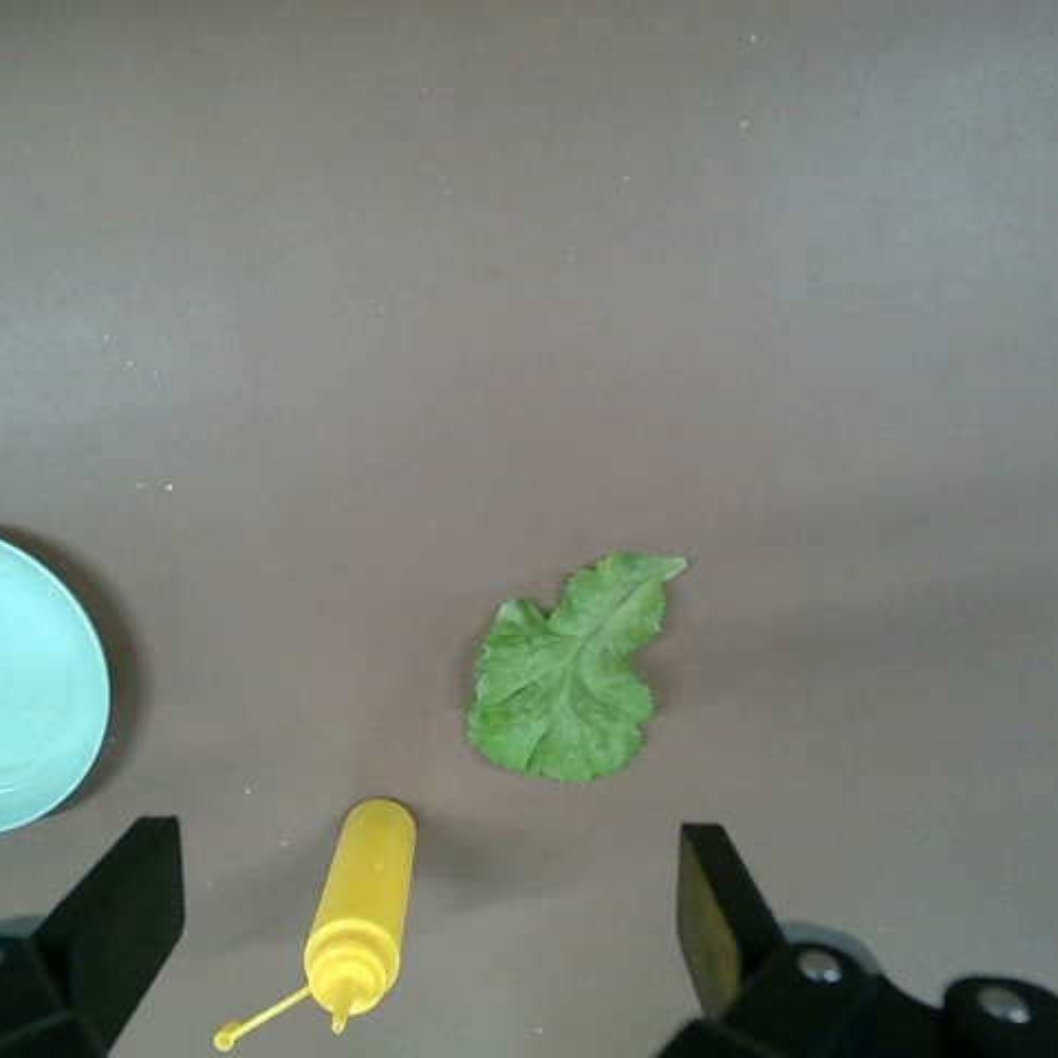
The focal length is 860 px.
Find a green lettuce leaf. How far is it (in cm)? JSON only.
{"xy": [560, 710], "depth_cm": 53.5}
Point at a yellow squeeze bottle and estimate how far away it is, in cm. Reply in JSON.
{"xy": [360, 924], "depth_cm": 42.2}
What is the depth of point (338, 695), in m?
0.543
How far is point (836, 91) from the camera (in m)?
0.484
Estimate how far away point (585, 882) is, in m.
0.564
